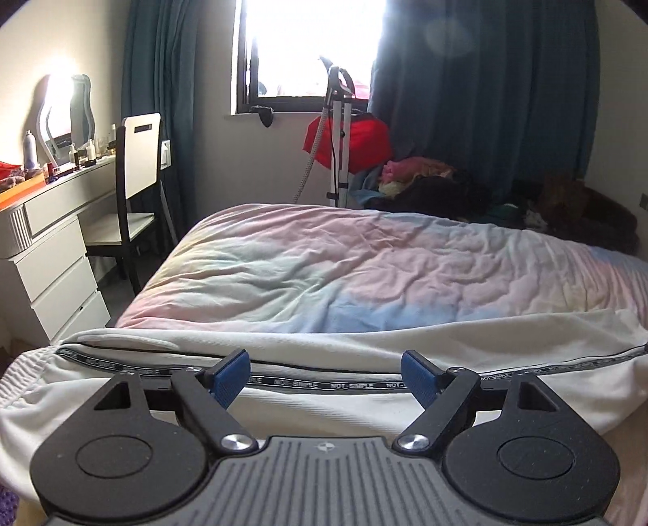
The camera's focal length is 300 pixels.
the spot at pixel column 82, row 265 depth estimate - 35 inches
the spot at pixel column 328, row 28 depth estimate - 52 inches
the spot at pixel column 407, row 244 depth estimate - 25 inches
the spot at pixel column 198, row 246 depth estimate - 22 inches
